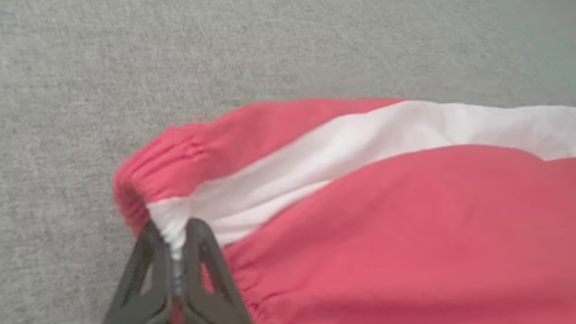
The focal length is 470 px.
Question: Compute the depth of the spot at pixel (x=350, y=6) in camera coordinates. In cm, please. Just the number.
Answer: 25.2

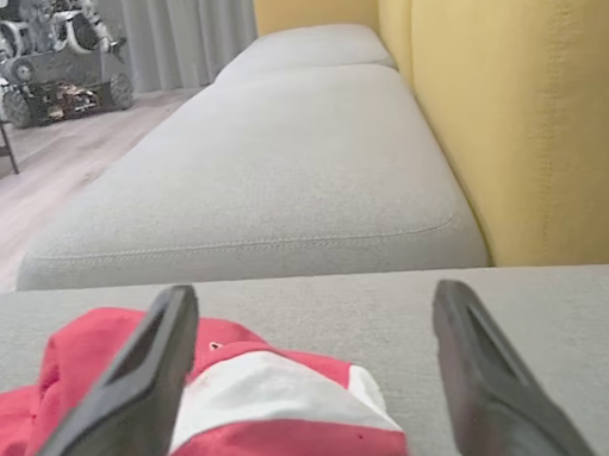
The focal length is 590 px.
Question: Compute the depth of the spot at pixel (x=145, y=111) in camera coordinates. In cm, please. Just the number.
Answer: 331.6

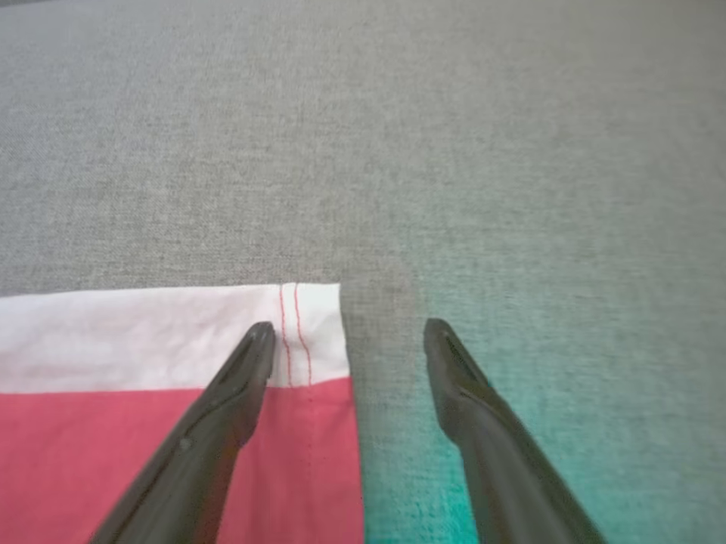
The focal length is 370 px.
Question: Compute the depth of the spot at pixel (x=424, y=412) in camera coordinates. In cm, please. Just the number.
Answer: 10.3

